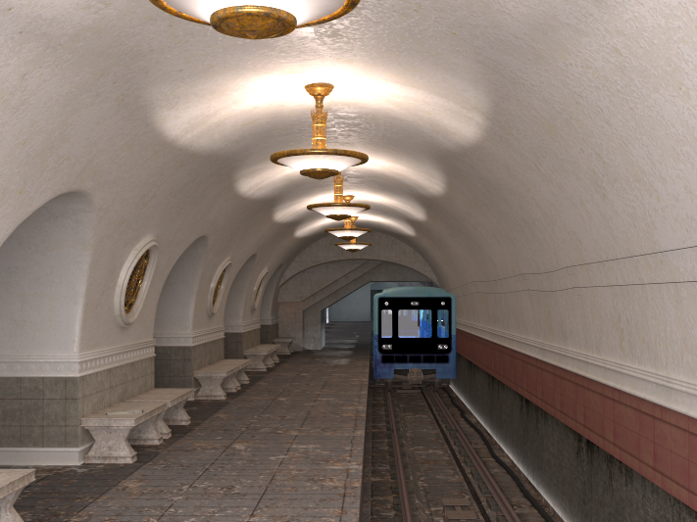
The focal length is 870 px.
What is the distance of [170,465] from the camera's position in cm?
947

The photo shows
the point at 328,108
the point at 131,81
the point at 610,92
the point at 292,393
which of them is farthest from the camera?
the point at 292,393

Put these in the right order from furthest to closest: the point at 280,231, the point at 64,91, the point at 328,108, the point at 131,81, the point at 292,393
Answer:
the point at 280,231 → the point at 292,393 → the point at 328,108 → the point at 131,81 → the point at 64,91

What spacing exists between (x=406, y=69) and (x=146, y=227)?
4.45 meters

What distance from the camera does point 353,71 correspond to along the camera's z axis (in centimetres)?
831

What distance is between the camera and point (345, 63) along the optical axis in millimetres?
8055

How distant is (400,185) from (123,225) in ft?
22.1

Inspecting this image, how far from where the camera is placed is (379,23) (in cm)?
675

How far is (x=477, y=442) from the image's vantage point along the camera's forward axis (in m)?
17.0

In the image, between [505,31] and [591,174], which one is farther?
[591,174]

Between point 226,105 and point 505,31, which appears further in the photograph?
point 226,105

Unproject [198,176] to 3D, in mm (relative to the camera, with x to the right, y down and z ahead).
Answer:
(-1916, -1075, 11145)

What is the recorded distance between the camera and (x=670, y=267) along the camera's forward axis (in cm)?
638

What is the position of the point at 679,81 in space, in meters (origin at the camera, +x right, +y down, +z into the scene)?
(1.79, -0.97, 4.73)

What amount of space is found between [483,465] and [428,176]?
15.0ft

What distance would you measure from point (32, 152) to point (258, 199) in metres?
8.44

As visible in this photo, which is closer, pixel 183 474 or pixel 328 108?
pixel 183 474

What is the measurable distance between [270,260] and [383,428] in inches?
247

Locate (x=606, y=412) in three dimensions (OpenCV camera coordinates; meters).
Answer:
(2.58, 1.52, 8.65)

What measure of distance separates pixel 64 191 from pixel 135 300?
12.9ft

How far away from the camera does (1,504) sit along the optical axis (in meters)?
6.56

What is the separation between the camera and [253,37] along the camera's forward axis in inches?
160

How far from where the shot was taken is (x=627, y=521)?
27.0ft
